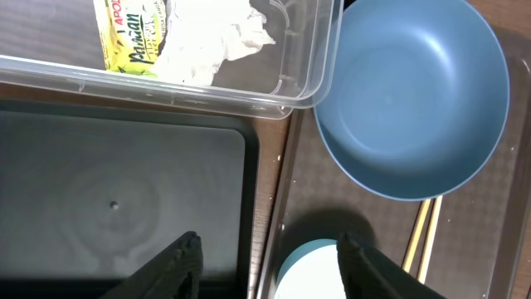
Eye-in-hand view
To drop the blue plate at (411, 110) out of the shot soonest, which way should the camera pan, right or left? Left.
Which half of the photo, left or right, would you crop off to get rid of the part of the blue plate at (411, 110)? Right.
